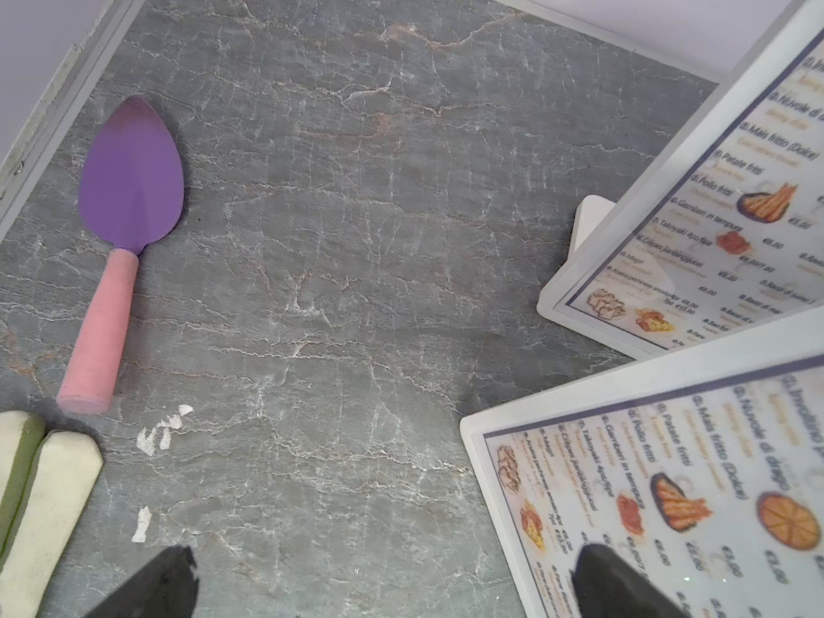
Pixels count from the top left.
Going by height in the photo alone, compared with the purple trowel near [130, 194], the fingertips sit lower.
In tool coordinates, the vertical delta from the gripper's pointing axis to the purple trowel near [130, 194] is 2 inches up.
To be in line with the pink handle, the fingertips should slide 6 inches to the left.
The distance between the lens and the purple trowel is 11 inches.
